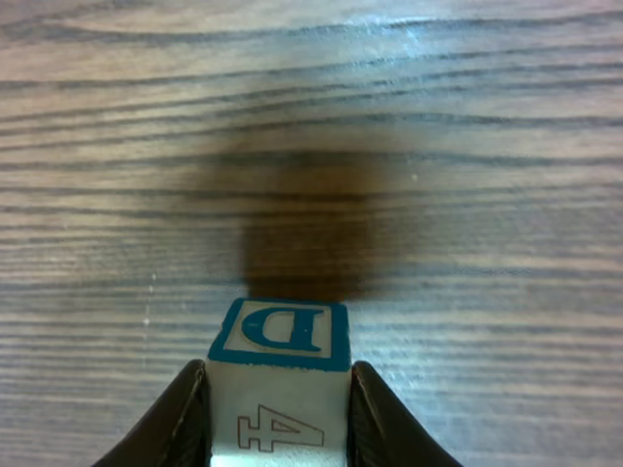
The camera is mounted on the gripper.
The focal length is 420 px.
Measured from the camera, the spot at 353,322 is 121 millimetres away.
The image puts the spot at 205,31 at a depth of 105 millimetres.
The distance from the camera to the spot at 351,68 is 106 millimetres.
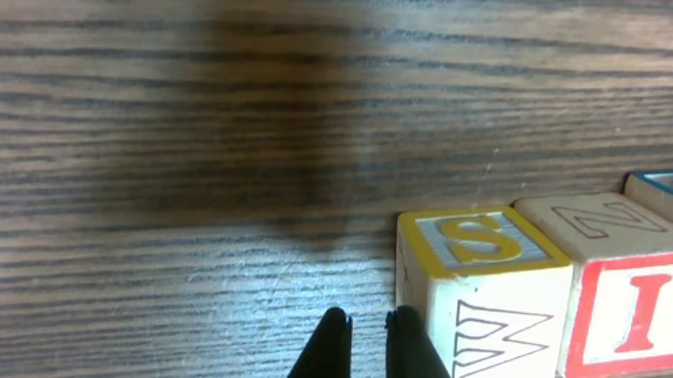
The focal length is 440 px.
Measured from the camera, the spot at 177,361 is 119 millimetres away.
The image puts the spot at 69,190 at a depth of 100 millimetres.
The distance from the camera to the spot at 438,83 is 96 millimetres.
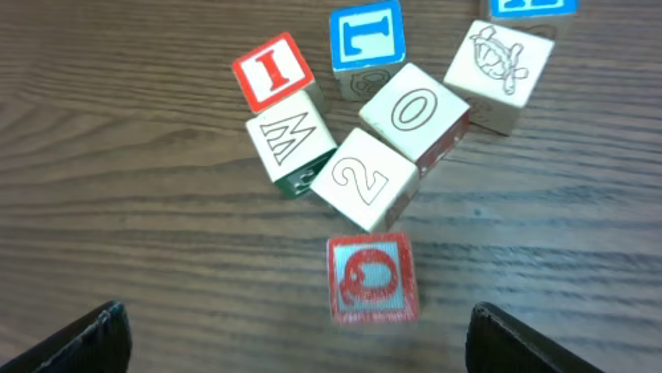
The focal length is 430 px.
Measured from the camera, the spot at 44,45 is 261 millimetres away.
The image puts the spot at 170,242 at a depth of 205 millimetres.
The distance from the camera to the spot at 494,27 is 167 millimetres.
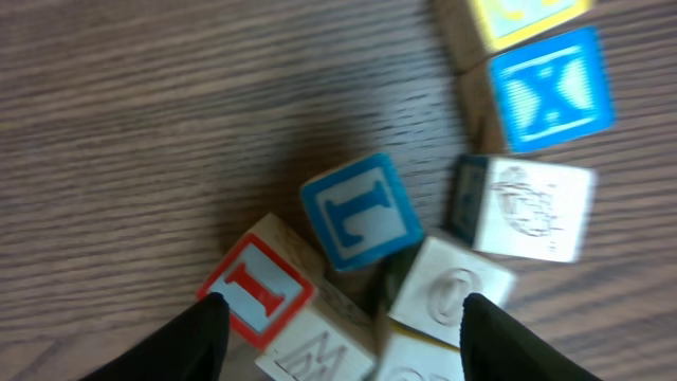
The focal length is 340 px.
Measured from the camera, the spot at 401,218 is 105 millimetres away.
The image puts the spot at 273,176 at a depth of 136 millimetres.
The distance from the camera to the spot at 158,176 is 138 millimetres.
